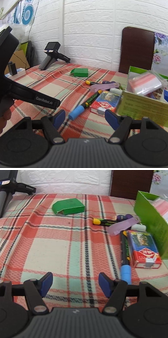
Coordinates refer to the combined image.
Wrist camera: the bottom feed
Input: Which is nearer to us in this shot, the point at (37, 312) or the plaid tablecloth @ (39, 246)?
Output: The point at (37, 312) is nearer the lens.
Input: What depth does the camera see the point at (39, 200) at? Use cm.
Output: 35.7 centimetres or so.
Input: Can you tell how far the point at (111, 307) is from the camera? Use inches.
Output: The camera is 2.5 inches from the point at (111, 307).
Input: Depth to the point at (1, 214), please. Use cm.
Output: 29.1 centimetres.
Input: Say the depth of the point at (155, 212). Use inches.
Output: About 8.9 inches.
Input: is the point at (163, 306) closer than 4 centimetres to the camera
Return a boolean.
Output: False
